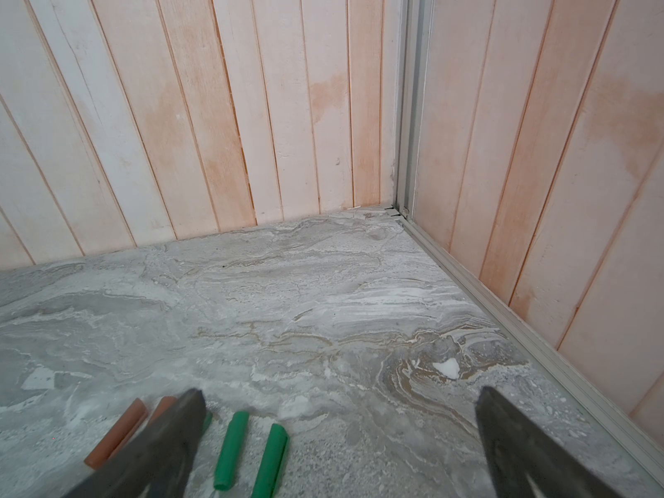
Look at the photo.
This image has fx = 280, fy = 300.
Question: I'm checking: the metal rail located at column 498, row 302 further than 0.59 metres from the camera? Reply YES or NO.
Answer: NO

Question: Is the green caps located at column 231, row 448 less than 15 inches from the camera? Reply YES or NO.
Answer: YES

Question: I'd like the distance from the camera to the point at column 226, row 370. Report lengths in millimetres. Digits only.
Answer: 256

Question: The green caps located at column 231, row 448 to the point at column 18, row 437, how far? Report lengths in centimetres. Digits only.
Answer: 17.6

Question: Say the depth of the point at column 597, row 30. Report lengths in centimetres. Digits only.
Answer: 20.5

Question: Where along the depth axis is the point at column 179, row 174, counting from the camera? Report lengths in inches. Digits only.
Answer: 17.7

